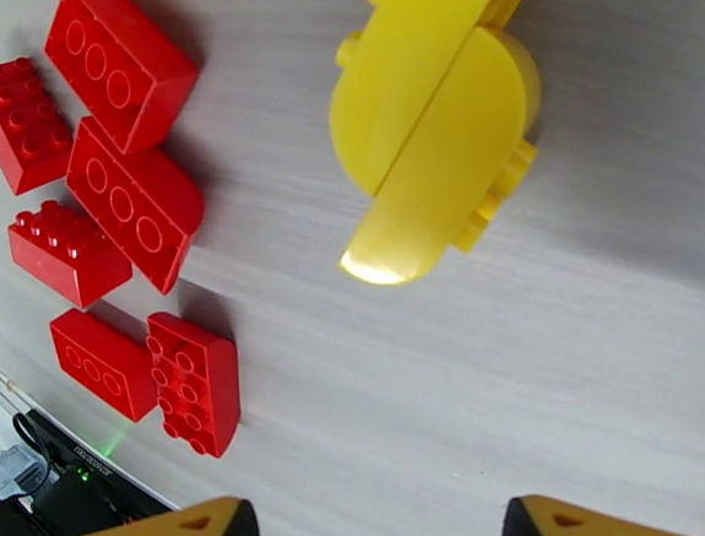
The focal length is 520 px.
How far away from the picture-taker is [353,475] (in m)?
0.201

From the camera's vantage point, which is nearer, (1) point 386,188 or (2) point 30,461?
(1) point 386,188

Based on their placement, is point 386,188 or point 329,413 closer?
point 386,188

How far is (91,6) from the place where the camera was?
0.451 ft

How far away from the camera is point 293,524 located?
0.788 feet

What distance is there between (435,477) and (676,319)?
0.106m

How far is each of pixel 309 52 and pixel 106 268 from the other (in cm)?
12.3

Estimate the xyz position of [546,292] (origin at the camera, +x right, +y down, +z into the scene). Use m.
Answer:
(0.052, 0.007, 0.134)

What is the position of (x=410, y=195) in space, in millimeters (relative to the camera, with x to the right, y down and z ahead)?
(12, -15, 106)

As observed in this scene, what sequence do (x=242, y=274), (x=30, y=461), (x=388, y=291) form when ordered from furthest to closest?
(x=30, y=461), (x=242, y=274), (x=388, y=291)

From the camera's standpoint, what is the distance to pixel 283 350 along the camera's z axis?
7.39 inches

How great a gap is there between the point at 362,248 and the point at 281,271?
6.2 centimetres

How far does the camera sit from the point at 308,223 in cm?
16.0

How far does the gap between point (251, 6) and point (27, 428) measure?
1.300 ft

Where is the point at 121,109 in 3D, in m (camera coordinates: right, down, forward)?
(-0.076, -0.051, 0.151)

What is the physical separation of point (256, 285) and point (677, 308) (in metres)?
0.135

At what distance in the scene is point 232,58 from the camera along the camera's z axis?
0.485 feet

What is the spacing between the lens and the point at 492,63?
0.088 meters

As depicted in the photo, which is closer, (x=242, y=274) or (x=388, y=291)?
(x=388, y=291)

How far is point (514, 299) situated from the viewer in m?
0.139

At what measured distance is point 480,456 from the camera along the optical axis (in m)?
0.168

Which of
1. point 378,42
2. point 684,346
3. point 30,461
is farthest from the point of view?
point 30,461

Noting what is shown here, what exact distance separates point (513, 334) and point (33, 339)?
31.5cm
